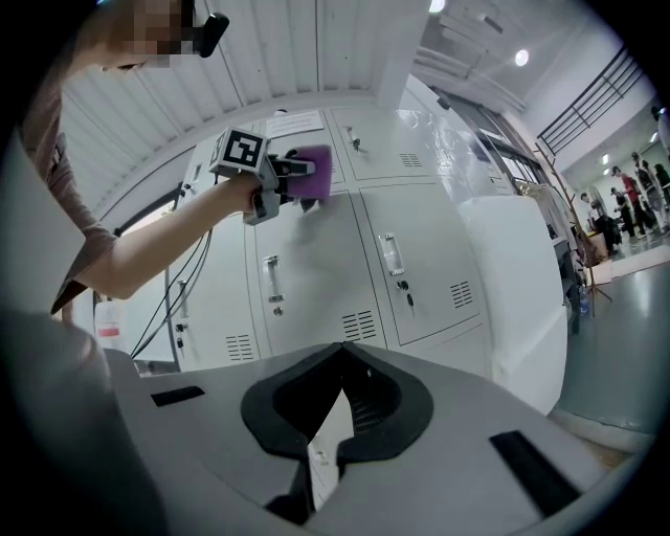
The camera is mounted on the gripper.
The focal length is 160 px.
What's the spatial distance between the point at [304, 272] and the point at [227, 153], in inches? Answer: 10.6 inches.
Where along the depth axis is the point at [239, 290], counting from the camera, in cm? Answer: 34.2 centimetres.
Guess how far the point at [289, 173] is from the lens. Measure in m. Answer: 0.260 metres.
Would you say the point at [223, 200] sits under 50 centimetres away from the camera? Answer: Yes.
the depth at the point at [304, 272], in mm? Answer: 357 millimetres.
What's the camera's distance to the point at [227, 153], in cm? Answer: 17.1 centimetres.
